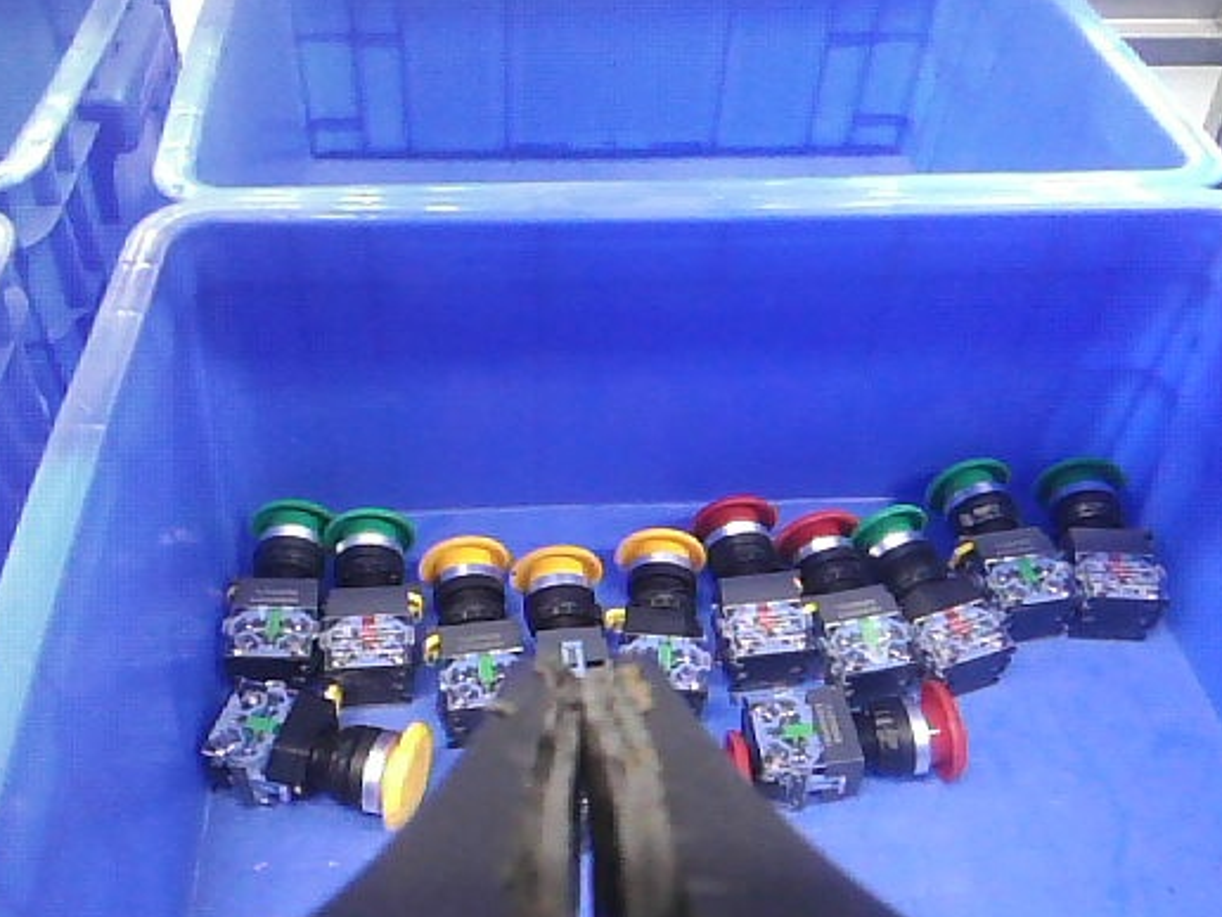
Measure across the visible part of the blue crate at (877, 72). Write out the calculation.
True span ≈ 42.7 cm
Edge pixels: (181, 75), (1152, 75)
Apparent span = 1152 - 181 = 971 px
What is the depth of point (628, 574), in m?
0.484
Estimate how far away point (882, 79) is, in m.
0.726
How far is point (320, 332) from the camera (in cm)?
45.1
